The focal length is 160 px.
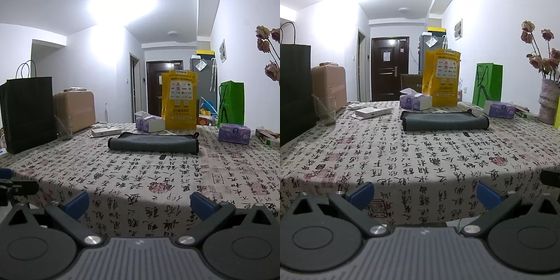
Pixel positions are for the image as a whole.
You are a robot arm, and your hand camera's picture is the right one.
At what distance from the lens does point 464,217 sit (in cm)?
30.2

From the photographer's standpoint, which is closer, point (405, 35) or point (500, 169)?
point (500, 169)

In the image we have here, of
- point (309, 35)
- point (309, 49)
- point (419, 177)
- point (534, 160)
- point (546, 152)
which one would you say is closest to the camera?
point (419, 177)

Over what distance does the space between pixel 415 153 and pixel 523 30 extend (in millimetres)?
842

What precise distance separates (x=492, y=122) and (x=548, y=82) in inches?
16.78

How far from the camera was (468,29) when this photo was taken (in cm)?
178.9

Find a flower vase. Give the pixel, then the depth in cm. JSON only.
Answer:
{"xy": [548, 101], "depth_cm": 61.9}

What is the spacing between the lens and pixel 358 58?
343.2 cm

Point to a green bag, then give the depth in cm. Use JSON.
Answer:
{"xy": [488, 85], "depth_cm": 80.9}

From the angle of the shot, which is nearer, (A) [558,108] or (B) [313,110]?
(B) [313,110]

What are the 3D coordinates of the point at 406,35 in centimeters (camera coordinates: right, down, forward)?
(-44.4, -318.7, 413.9)

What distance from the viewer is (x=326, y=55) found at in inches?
93.68

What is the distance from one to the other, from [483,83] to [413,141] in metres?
0.664

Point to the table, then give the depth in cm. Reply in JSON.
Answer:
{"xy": [405, 159], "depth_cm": 33.1}

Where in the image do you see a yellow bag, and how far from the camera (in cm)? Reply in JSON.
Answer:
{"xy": [444, 78], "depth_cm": 76.6}

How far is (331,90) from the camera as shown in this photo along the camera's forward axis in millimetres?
611

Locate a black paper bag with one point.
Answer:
[282, 95]

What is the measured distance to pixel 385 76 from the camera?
178.95 inches

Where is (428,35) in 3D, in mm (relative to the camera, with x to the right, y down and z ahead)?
(158, -2204, 2865)

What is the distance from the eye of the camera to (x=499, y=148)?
15.23 inches

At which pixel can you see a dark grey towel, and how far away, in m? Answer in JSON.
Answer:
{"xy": [445, 123], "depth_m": 0.496}

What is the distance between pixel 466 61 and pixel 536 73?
1397 millimetres

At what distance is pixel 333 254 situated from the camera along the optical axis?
0.039 metres
